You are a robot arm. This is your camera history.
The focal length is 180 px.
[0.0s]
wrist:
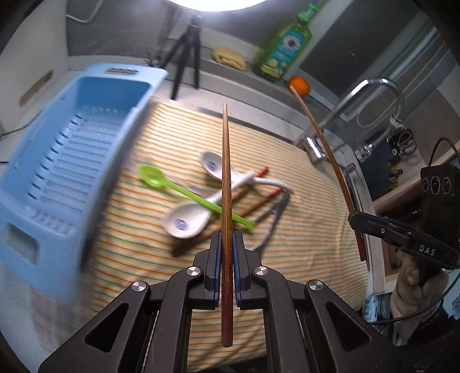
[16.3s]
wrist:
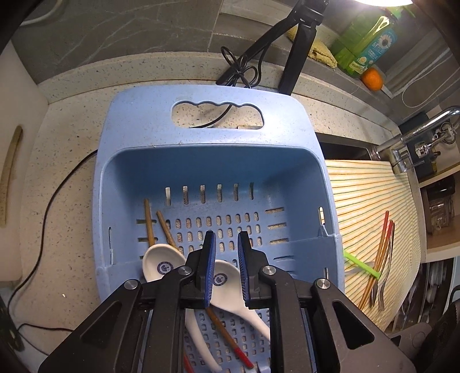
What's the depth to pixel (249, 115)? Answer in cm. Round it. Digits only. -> 24
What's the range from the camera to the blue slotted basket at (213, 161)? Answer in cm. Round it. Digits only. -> 14
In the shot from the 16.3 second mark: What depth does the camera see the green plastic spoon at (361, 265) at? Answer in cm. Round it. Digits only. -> 18
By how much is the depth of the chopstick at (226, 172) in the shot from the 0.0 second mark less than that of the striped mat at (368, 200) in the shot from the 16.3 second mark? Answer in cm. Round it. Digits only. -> 9
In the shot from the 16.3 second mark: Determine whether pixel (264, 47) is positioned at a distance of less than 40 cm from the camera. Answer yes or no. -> yes
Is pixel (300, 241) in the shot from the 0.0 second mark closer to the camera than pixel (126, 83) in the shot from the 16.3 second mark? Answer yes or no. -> no
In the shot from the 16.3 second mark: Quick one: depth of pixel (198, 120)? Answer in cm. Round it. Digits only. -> 22
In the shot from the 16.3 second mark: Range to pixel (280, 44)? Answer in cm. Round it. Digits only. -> 20
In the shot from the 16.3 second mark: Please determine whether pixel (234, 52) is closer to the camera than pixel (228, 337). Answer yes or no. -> no
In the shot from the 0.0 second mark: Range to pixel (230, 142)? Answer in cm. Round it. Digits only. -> 31
